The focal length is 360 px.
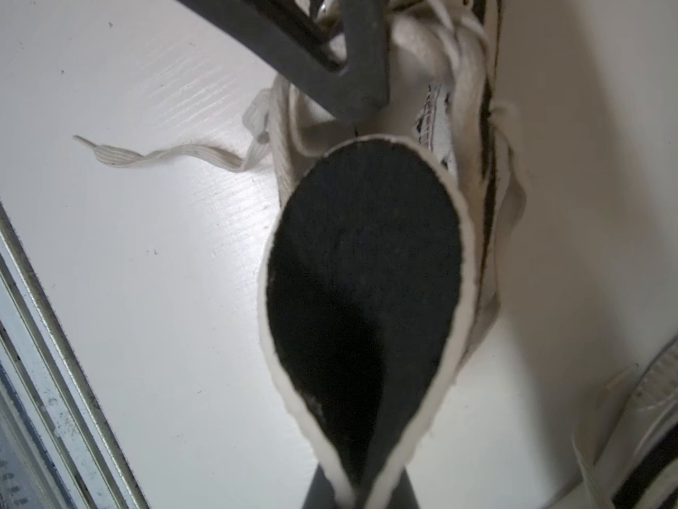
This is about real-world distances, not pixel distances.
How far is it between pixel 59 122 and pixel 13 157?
0.149ft

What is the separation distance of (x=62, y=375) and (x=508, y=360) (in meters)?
0.309

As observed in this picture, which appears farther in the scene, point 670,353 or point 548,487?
point 548,487

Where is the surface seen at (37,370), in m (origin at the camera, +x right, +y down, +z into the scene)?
(-0.227, 0.082, 0.273)

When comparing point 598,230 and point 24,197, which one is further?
point 24,197

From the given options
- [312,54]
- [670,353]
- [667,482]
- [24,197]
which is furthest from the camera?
[24,197]

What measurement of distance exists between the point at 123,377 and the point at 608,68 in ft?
1.086

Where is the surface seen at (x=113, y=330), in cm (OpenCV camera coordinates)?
(-15.4, 4.9, 24.8)

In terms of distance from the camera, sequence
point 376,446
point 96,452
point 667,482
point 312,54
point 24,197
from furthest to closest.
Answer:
point 96,452
point 24,197
point 667,482
point 312,54
point 376,446

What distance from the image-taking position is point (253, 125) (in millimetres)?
199

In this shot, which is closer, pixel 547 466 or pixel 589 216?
pixel 589 216

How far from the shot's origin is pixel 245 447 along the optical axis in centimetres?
24.1

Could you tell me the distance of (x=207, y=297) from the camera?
22.6cm

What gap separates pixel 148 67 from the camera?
20.7cm

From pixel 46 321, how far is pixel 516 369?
31.7 centimetres

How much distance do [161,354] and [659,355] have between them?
29.2 cm

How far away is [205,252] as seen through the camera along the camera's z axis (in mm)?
221

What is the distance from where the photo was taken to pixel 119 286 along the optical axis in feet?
0.787

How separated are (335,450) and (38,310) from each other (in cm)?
29.1

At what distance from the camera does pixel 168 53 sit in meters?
0.203

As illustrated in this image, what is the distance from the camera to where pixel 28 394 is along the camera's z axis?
0.281 m

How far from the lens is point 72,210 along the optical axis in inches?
9.33

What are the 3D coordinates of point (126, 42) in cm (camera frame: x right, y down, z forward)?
(-12.0, -11.1, 20.8)
